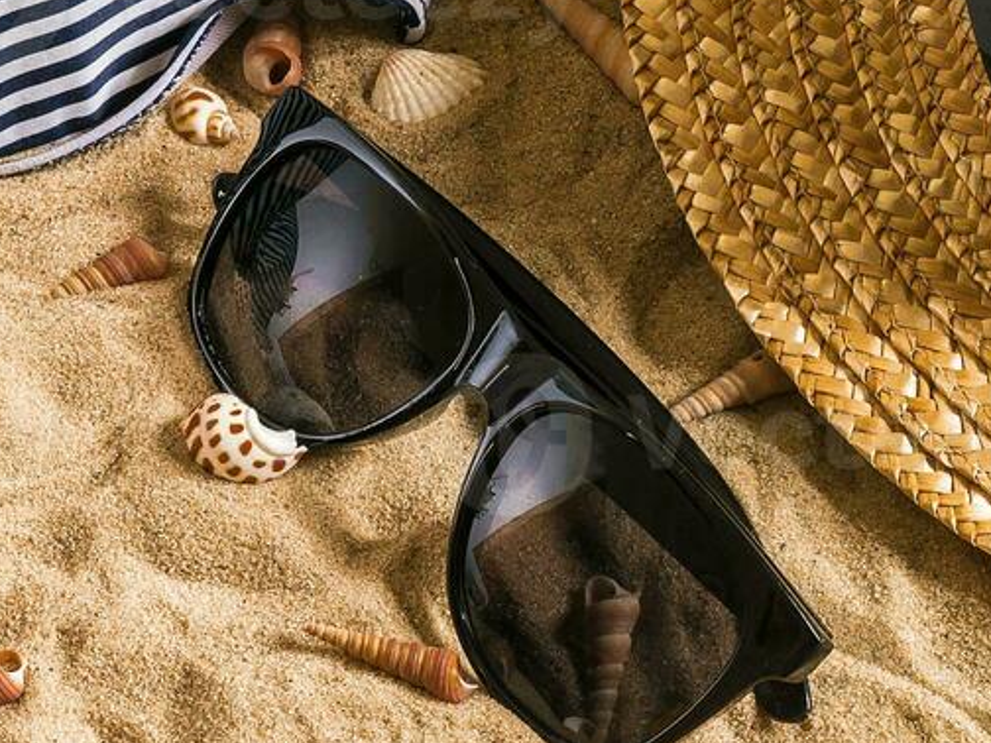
Q1. 0.1 meters of clearance, enough for the sunglasses lens @ (592,584)? Yes or no?
A1. Yes.

Q2. I want to know how far the sunglasses frame is from the camera. I need it in metres.
A2. 0.540 meters.

Q3. In this picture, how far from the camera is the black sunglasses? I need it in metres.
A3. 0.535 meters.

